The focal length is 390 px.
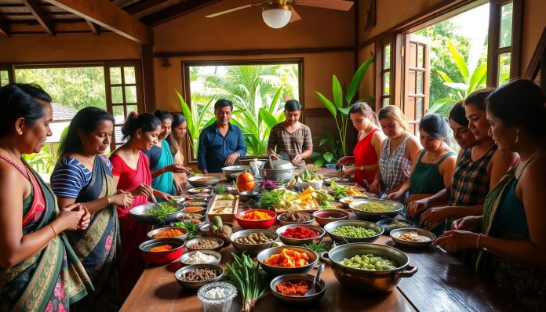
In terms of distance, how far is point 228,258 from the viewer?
188cm

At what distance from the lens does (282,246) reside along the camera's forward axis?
179 centimetres

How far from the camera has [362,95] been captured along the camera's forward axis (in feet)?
21.9

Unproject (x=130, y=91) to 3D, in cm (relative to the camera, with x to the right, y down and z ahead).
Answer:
(-248, -113, 675)

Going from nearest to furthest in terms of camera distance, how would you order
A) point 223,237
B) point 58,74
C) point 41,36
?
point 223,237 < point 41,36 < point 58,74

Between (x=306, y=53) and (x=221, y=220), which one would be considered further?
(x=306, y=53)

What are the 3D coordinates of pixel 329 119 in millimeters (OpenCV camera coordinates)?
(1007, -655, 6969)

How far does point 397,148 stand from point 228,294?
8.13 feet

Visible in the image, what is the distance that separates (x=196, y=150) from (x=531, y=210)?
5.88 m

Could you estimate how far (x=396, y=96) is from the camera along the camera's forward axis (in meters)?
5.29

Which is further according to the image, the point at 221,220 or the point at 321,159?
the point at 321,159

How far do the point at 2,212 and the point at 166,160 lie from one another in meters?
2.35

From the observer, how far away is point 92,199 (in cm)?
223

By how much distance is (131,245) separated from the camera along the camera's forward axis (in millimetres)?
2738

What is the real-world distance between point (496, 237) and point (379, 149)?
223 centimetres

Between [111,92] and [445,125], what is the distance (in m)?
5.70

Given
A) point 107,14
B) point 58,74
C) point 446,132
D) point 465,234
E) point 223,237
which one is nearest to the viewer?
point 465,234

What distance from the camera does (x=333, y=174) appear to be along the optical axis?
4.25 m

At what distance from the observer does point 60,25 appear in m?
6.43

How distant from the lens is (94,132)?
2170 mm

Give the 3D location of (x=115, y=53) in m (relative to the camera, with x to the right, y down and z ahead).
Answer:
(-2.67, -1.74, 6.59)

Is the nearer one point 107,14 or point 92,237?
point 92,237

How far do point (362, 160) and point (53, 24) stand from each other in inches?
219
